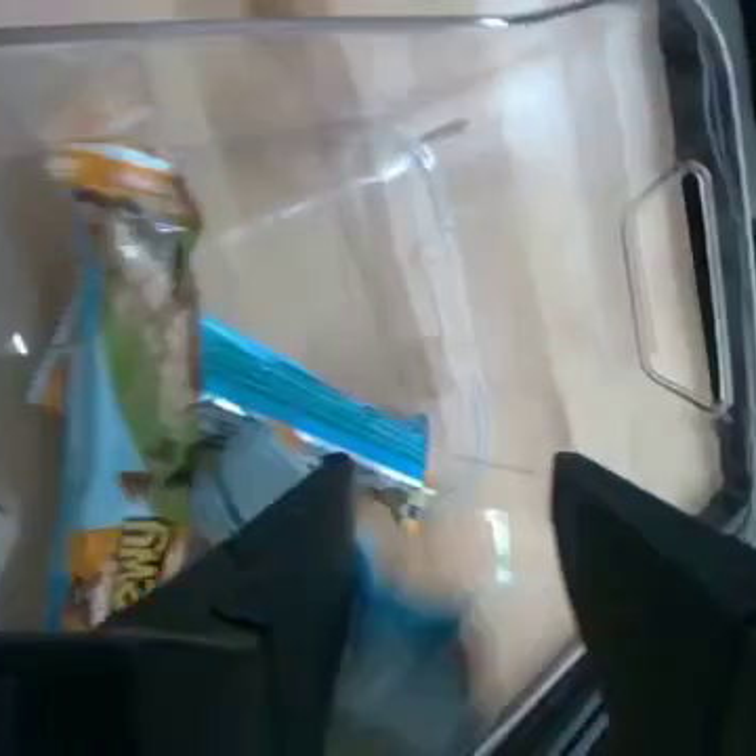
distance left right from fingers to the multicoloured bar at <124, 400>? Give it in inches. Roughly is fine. Close to 3 in left.
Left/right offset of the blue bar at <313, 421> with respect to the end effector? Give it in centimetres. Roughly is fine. It comes to 4 cm left.
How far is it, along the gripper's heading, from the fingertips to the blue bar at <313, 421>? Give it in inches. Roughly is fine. Roughly 3 in ahead of the tips.
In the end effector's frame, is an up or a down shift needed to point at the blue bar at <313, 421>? It's down in the gripper's frame.
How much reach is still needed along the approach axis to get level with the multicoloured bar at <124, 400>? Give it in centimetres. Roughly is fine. About 5 cm along the axis.
